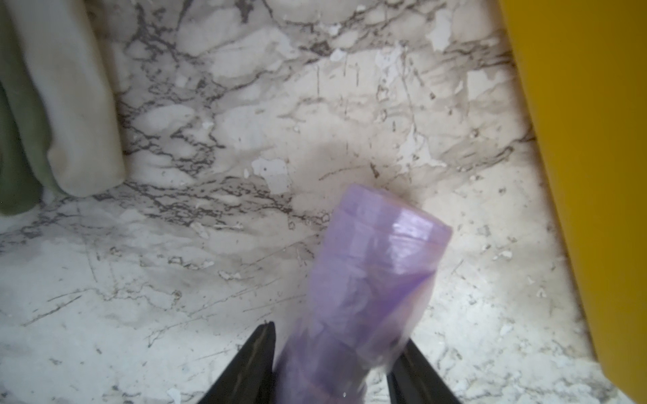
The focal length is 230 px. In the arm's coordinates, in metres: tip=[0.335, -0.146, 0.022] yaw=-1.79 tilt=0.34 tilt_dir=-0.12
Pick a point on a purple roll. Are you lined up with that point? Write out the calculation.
Purple roll: pixel (369, 334)
Where the gripper would land: (327, 319)
Error right in the picture ≈ 0.014 m
Error up in the picture ≈ 0.014 m, after correcting for the viewing angle (in raw pixels, the point is below the landing spot)
Picture right, in the arm's axes = (cos(yaw), sin(yaw)) = (cos(-1.79), sin(-1.79)) = (-0.217, -0.976)
Picture up, in the arm's axes = (-sin(yaw), cos(yaw)) = (0.976, -0.217)
Move = error right × picture right + error up × picture up = 0.014 × (-0.217, -0.976) + 0.014 × (0.976, -0.217) = (0.011, -0.017) m
New position = tip + move = (0.335, -0.146) + (0.011, -0.017) = (0.346, -0.163) m
Length of the move = √(0.011² + (-0.017)²) = 0.02025 m
Lined up (within 0.02 m)? 0.02025 ≥ 0.02, so no
